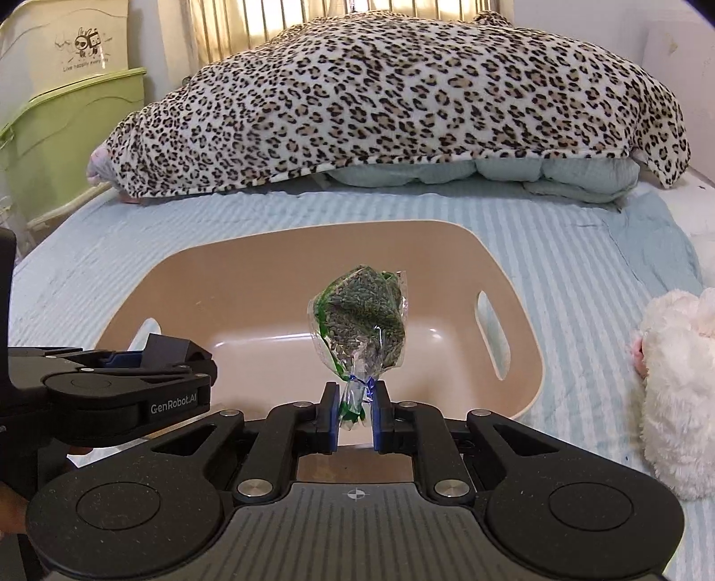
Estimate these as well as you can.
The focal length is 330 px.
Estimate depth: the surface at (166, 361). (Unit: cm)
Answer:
17.8 cm
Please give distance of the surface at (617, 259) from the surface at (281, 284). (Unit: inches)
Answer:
19.4 in
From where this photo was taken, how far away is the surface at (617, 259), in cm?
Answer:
40.1 cm
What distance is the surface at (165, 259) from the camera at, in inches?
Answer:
11.1 in
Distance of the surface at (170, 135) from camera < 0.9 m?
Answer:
yes
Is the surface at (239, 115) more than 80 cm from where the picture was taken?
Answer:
no
